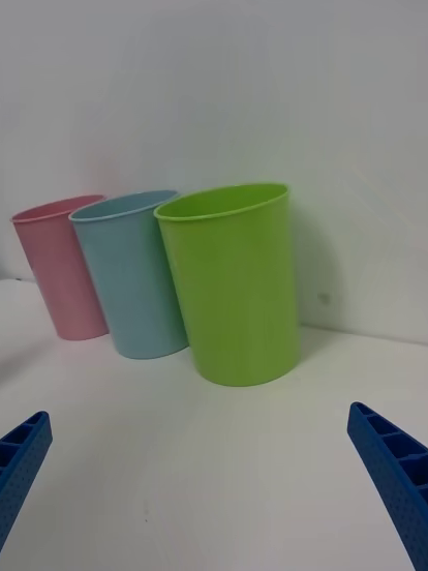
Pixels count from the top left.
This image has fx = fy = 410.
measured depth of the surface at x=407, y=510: 104 mm
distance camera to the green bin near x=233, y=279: 453 mm
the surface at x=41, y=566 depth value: 326 mm
